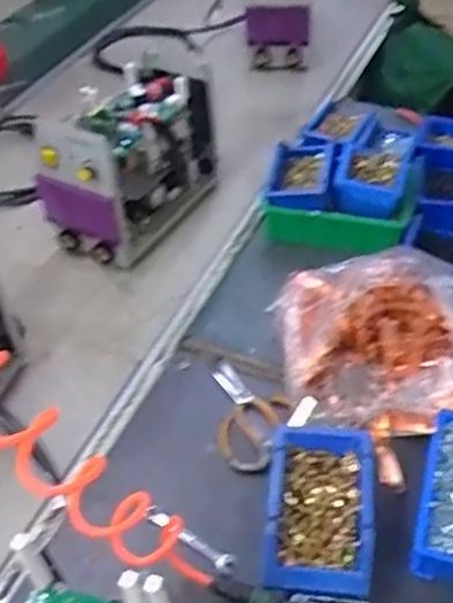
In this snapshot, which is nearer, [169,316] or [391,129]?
[169,316]

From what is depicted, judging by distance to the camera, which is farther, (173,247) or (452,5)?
(452,5)

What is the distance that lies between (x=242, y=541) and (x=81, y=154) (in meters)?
0.605

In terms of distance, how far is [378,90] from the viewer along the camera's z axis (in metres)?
1.563

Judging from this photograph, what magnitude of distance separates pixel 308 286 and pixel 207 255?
0.289 meters

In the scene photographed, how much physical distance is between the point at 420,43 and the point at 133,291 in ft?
2.825

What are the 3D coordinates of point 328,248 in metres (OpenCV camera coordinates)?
(0.160, -0.083, 1.102)

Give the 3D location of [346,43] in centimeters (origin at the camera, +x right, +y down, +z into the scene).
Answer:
(28.5, -61.2, 166.8)

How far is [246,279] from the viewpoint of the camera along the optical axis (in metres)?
1.125

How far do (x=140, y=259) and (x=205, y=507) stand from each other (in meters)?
0.477

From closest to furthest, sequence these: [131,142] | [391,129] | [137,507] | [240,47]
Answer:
[137,507], [131,142], [391,129], [240,47]

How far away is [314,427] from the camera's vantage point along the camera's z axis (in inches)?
33.03

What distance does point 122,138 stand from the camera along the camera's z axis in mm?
1089

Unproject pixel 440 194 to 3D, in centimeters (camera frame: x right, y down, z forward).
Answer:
(35.8, -17.9, 116.0)

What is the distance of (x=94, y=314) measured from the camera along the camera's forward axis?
1.123 m

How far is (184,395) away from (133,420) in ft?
0.251

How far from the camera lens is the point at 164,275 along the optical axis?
1.163m

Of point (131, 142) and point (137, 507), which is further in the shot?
point (131, 142)

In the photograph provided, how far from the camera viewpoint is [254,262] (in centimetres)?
114.1

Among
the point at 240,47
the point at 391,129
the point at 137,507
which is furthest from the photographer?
the point at 240,47

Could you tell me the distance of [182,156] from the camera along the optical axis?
1.217 metres

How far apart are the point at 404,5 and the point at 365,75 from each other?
20.7 centimetres

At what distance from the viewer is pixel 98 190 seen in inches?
40.96
